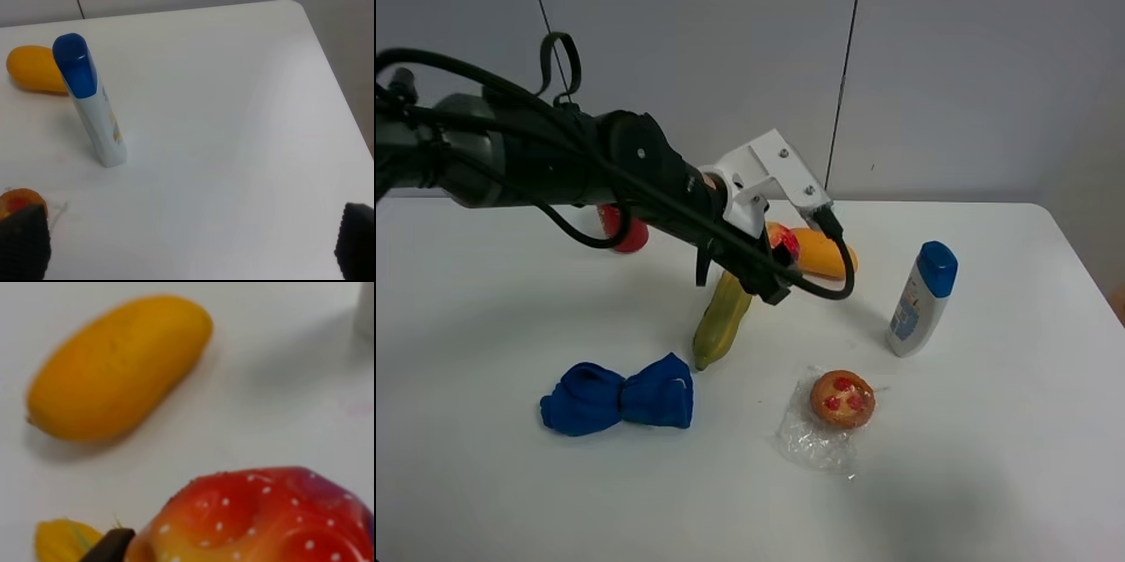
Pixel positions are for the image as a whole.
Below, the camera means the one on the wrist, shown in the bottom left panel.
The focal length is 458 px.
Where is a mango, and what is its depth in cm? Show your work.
Position in the image: (116, 366)
Edge pixels: (50, 434), (185, 299)
Size in pixels = sqrt((185 - 50)**2 + (434 - 299)**2) = 191 px
Actual size ~ 10.8 cm
Depth = focal length * actual size / size in pixels = 458 * 10.8 / 191 = 25.9 cm
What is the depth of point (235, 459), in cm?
27.3
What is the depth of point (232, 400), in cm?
28.8
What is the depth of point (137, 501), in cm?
27.2
